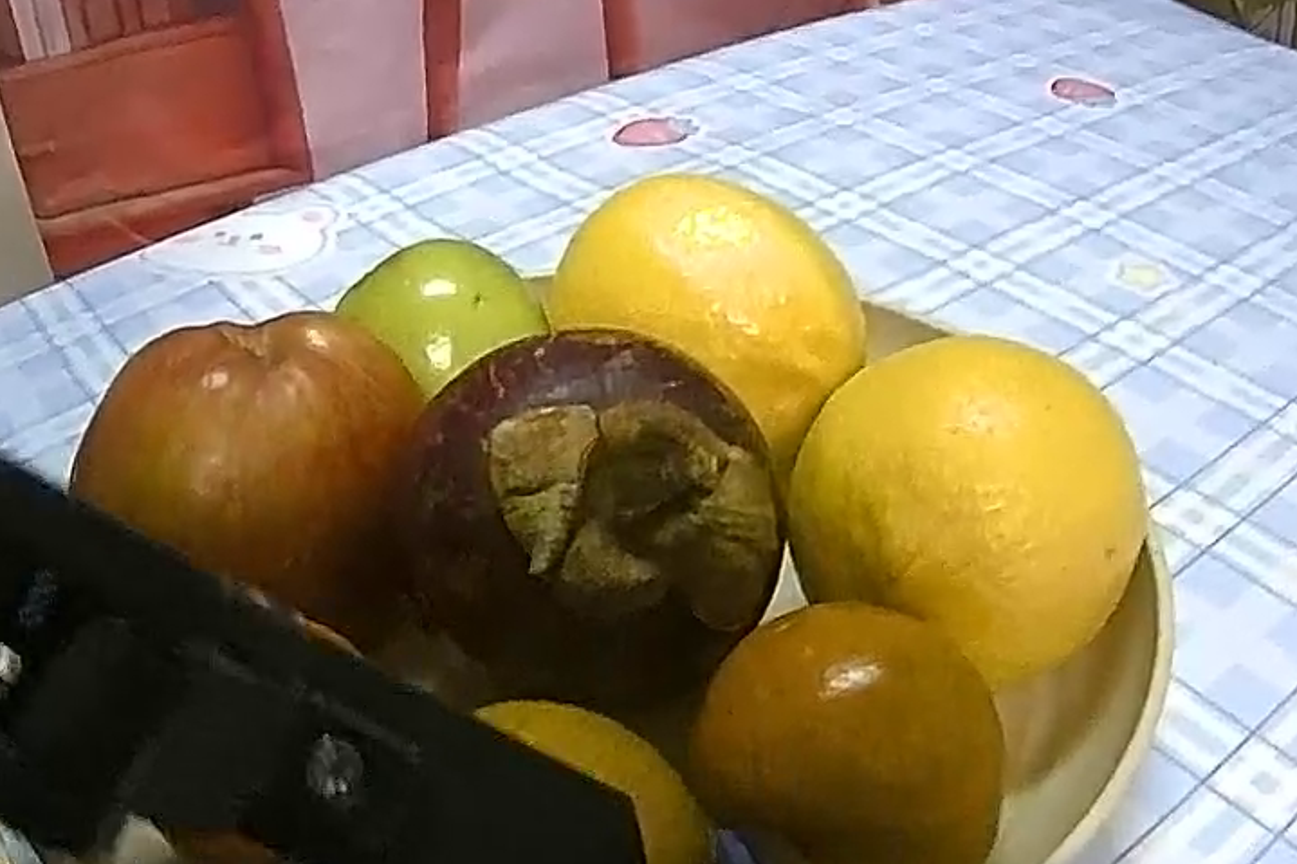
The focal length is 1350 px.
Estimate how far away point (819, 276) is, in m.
0.237
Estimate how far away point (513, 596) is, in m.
0.177
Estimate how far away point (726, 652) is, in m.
0.183
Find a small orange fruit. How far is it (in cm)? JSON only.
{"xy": [843, 731], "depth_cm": 15.9}
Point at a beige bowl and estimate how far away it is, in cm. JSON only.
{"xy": [1083, 724], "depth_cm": 18.6}
